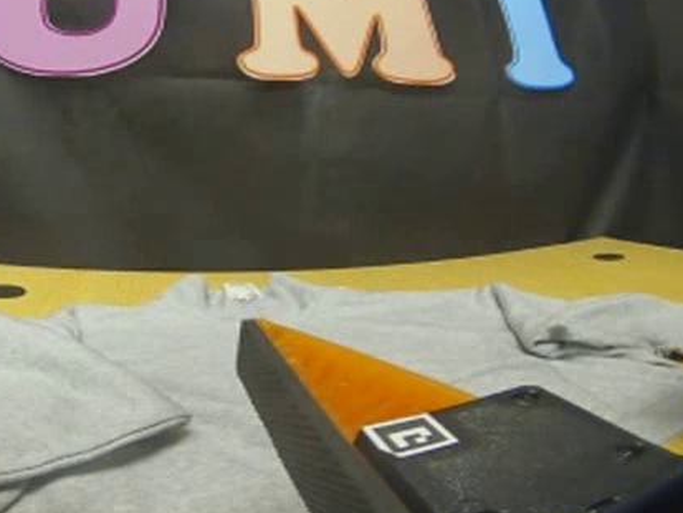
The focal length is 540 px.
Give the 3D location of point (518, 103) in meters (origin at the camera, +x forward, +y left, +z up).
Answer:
(0.818, -0.310, 0.252)

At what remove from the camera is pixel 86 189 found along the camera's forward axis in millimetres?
602

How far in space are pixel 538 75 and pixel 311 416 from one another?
85.9cm

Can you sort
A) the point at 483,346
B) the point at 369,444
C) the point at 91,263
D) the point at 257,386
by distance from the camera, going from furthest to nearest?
the point at 91,263
the point at 483,346
the point at 257,386
the point at 369,444

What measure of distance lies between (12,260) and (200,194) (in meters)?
0.270

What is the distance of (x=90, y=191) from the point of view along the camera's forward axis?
1.981ft

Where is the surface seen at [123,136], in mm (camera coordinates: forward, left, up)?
(602, 271, 169)

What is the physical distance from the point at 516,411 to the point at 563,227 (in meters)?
0.837

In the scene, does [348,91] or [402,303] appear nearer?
[402,303]

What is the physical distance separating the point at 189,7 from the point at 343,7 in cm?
22.5

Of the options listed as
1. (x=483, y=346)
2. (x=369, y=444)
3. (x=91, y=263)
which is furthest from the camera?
(x=91, y=263)

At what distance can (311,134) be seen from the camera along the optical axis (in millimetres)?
701

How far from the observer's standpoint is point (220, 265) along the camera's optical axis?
2.298 ft

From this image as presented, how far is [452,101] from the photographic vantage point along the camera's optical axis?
0.783 metres

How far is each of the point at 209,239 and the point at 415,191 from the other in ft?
1.030

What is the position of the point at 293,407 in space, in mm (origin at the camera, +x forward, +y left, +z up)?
(112, 8, -37)

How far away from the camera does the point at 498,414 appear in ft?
0.316

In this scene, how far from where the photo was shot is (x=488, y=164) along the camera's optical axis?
831 mm

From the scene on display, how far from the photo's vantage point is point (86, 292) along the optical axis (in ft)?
1.790

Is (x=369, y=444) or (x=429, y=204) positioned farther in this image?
(x=429, y=204)

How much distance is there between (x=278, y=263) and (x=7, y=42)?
1.647ft

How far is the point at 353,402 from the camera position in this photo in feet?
0.359
